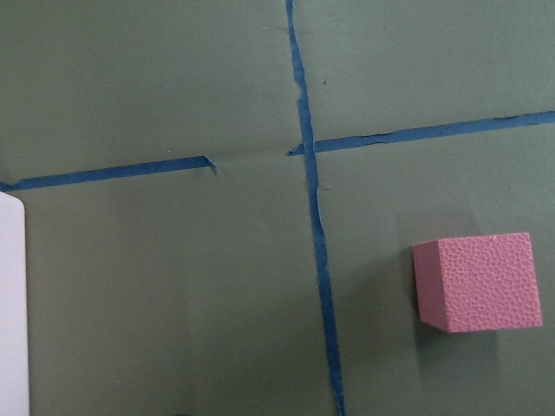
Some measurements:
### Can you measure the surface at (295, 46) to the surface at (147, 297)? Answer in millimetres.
They're about 255 mm apart.

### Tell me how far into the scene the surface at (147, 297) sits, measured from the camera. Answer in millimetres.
The surface at (147, 297) sits about 334 mm away.

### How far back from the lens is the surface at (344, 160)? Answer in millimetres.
About 344 mm from the camera.

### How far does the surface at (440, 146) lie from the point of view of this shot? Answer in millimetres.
I'd say 342 mm.

